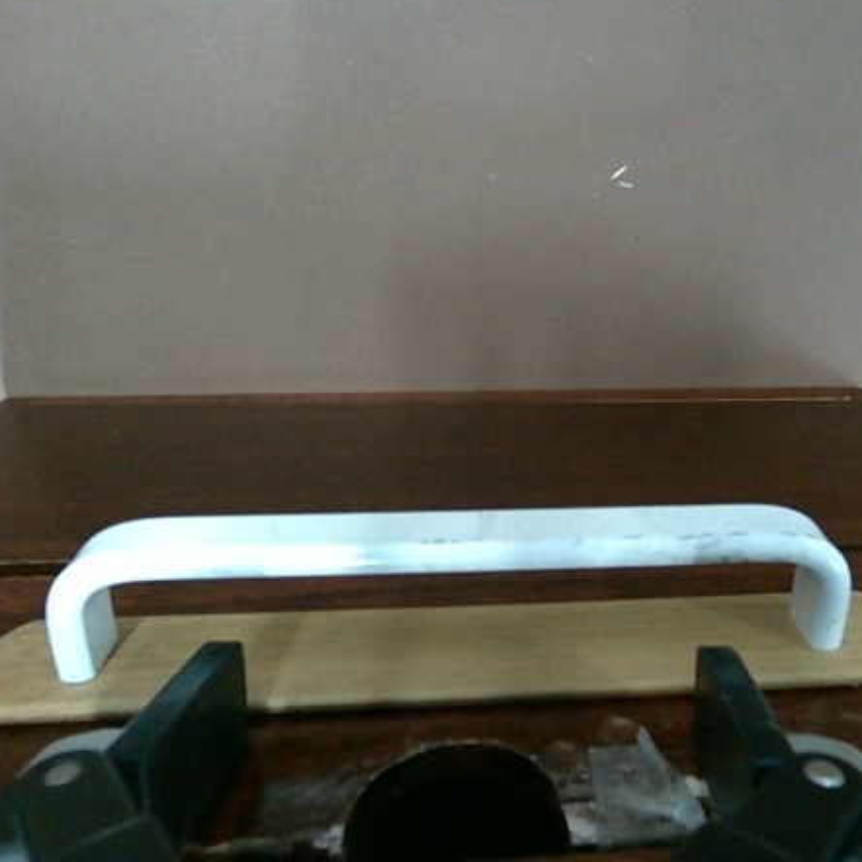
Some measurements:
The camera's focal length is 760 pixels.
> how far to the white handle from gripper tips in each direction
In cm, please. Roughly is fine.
right 2 cm, up 4 cm, back 1 cm
